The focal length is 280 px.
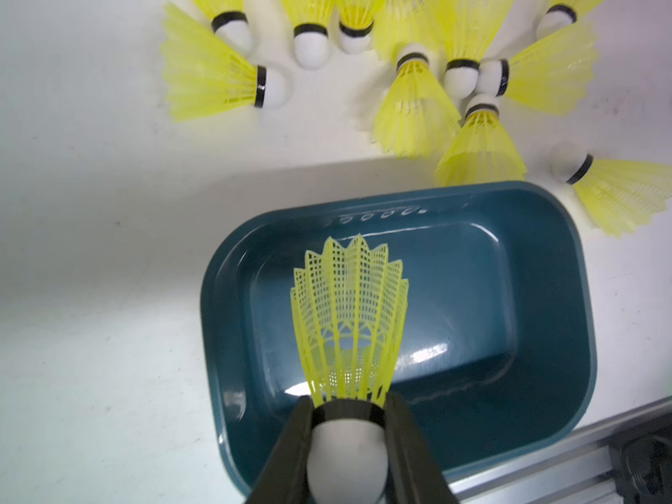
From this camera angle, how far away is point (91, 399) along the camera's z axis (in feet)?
0.691

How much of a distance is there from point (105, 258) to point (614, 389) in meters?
0.448

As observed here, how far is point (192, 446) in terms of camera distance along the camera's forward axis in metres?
0.217

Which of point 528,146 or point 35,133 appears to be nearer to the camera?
point 35,133

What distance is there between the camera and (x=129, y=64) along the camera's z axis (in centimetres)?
21.4

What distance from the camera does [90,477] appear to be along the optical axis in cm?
21.1

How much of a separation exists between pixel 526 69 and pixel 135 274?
1.107 feet

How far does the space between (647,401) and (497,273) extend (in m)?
0.202

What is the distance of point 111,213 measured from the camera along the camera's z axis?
0.212 m

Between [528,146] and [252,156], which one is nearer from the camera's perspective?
[252,156]

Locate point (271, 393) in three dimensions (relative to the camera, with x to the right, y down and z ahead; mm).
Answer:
(-49, 100, 218)

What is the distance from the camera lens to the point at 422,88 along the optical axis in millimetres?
192

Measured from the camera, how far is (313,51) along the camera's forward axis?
0.208 metres

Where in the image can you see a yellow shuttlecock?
(348, 313)

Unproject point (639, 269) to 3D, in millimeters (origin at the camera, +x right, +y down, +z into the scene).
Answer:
(295, 15, 257)

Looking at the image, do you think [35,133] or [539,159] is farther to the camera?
[539,159]

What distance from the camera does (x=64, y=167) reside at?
0.689 ft

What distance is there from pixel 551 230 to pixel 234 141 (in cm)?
23.9

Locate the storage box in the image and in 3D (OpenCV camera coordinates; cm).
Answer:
(476, 295), at (12.2, 3.5, 23.7)
